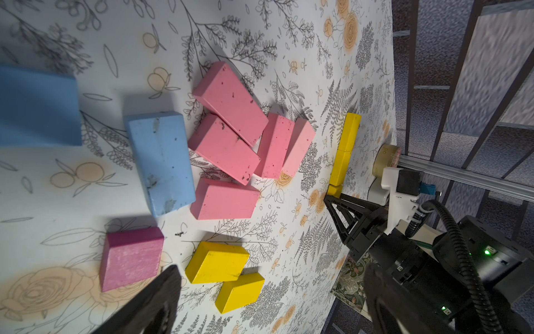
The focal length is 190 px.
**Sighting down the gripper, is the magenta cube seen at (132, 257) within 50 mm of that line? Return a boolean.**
false

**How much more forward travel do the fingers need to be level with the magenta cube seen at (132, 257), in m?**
0.019 m in the pointing direction.

